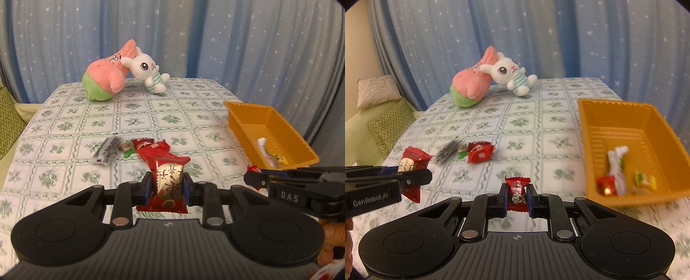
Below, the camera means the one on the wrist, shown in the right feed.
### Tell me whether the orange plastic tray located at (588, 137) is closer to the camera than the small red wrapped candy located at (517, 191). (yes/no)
no

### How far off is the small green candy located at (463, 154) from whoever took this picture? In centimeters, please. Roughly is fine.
36 cm.

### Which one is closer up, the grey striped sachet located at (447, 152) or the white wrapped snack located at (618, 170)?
The white wrapped snack, I think.

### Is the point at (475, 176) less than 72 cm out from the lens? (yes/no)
yes

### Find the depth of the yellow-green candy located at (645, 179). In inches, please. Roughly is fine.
8 in, roughly.

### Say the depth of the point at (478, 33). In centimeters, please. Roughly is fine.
The camera is 74 cm from the point at (478, 33).

